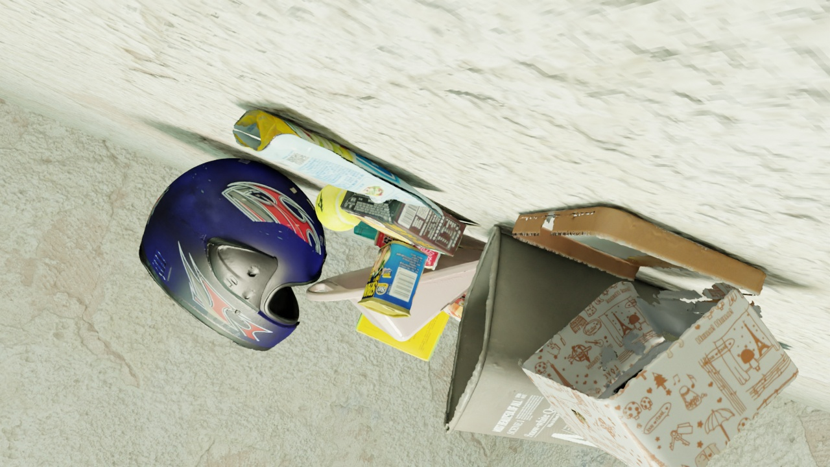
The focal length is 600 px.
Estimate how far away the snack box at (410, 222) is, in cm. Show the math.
Edge pixels: (341, 202), (461, 238)
Real size: about 15.0 cm
Size in pixels = sqrt((461 - 341)^2 + (238 - 202)^2) = 125 px
Depth = focal length * real size / size in pixels = 600 * 15.0 / 125 = 72.0 cm
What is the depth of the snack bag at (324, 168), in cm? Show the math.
Edge pixels: (235, 122), (443, 214)
Real size: about 21.1 cm
Size in pixels = sqrt((443 - 235)^2 + (214 - 122)^2) = 227 px
Depth = focal length * real size / size in pixels = 600 * 21.1 / 227 = 55.8 cm
